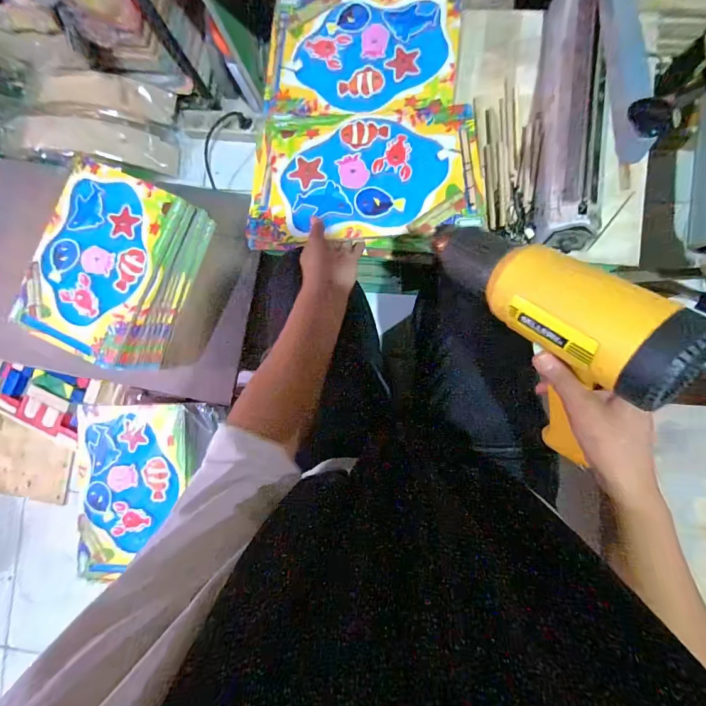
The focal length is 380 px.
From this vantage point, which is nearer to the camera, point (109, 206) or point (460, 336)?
point (460, 336)

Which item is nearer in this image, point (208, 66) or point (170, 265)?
point (170, 265)

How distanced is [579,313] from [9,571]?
1.46m

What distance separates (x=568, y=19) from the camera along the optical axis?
20.31 inches

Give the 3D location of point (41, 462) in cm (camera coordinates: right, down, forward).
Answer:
(-81.2, 28.4, 103.0)

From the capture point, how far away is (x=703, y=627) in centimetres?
28.6

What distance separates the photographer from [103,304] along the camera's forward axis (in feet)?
2.13

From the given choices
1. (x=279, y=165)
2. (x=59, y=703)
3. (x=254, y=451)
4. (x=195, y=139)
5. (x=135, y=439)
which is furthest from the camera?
(x=195, y=139)

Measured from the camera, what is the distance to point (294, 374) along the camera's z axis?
0.41 m

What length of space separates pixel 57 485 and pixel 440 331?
42.38 inches

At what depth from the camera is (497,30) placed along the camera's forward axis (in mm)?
585

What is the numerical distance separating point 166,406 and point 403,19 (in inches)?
30.38

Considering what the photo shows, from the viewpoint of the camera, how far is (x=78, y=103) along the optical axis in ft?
2.78

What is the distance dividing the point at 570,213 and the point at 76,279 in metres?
0.77

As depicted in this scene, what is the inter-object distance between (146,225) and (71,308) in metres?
0.19

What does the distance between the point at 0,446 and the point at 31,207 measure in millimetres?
637

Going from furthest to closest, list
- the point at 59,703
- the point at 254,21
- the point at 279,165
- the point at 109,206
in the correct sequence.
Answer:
the point at 254,21, the point at 109,206, the point at 279,165, the point at 59,703

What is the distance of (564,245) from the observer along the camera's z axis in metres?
0.53

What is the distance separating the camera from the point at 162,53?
0.87 meters

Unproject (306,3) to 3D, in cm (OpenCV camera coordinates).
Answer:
(-7.6, -58.0, 61.2)

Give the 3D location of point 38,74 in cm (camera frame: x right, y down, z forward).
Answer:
(-71.7, -64.0, 87.4)

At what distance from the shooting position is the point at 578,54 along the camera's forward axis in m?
0.50

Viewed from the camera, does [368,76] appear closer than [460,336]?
No
